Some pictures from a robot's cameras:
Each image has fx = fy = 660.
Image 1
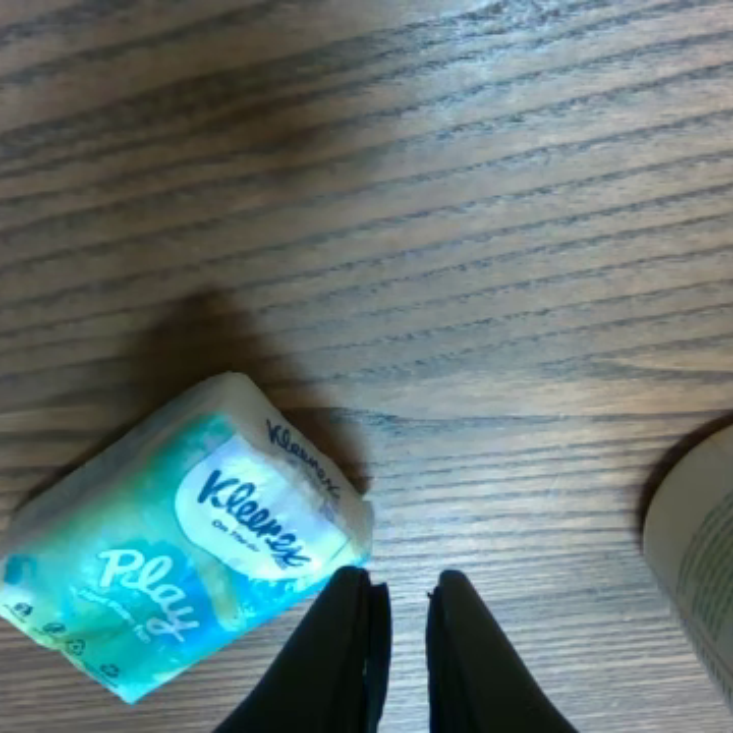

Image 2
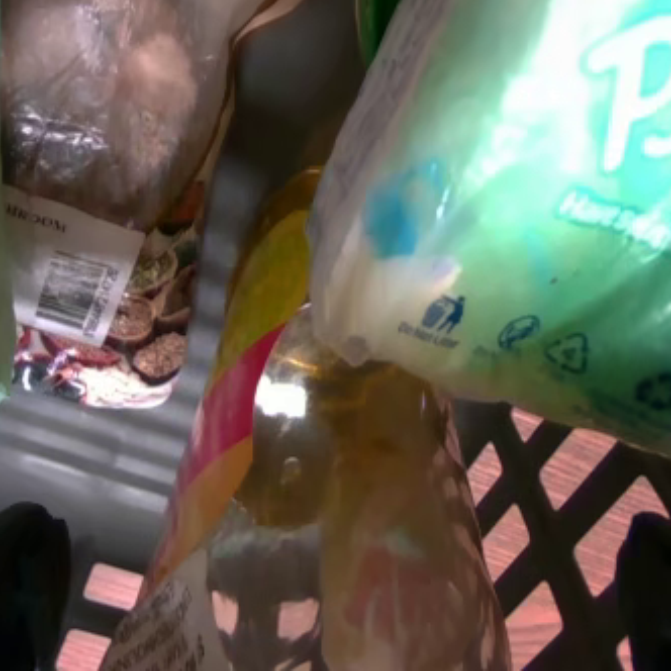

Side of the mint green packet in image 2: right.
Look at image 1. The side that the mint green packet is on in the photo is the left.
